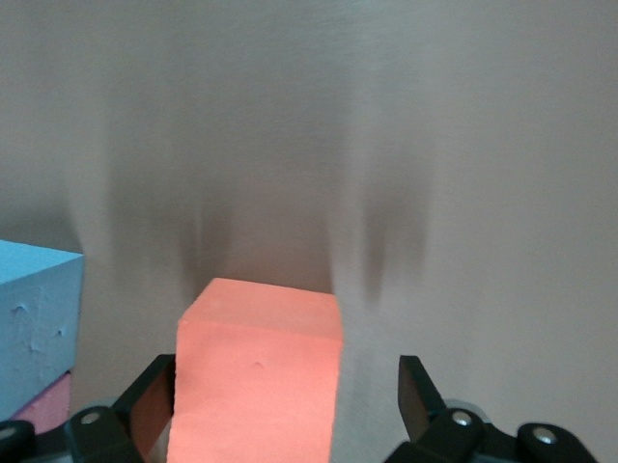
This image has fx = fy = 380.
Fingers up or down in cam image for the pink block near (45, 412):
Down
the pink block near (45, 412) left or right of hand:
Left
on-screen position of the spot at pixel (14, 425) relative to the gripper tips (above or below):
Below
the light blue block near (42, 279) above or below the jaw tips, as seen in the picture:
Above
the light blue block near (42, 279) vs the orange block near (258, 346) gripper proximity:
The orange block
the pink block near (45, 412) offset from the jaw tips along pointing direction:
14 mm
